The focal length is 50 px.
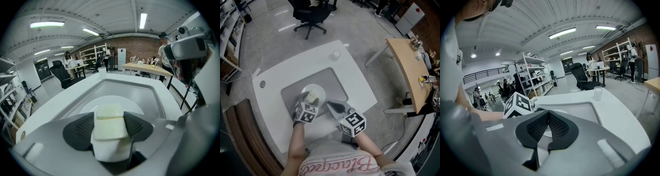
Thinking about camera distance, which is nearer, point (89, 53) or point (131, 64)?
point (131, 64)

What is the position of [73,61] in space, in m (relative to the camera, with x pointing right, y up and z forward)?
(-1.310, 0.947, 1.515)

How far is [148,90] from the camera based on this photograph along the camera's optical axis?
176mm

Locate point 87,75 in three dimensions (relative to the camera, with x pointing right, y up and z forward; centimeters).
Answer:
(-132.1, 73.3, 290.9)

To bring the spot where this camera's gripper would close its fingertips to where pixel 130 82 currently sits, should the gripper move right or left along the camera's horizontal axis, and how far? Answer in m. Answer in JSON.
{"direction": "right", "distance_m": 0.083}

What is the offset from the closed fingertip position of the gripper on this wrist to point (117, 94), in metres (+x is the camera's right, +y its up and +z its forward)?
(0.015, 0.031, 0.061)

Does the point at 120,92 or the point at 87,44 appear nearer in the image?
the point at 120,92

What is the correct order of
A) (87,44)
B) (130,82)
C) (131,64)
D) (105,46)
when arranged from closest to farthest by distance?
(130,82) < (131,64) < (105,46) < (87,44)

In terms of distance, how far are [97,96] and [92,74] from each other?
3.183 meters

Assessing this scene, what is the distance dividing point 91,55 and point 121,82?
4.808 meters

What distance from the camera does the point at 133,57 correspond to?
1193 mm

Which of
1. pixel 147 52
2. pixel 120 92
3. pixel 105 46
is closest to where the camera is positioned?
pixel 120 92

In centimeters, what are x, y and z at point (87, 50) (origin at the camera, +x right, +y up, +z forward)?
(-188.9, 306.9, 355.2)

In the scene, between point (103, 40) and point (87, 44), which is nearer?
point (103, 40)

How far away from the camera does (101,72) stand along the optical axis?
322 mm

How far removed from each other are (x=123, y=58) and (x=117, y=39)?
5.099ft

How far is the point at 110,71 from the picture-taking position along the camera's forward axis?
3.294 metres

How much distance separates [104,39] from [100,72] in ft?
14.467

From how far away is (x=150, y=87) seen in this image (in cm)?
18.4

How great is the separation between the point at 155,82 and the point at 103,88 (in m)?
0.307

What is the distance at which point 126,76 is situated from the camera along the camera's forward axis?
36.2 cm

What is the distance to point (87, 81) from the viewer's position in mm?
325

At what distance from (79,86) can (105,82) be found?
0.153m

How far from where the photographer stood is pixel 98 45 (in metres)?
3.388

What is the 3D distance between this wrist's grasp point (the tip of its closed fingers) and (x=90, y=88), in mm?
132

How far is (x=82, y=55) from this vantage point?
4.110m
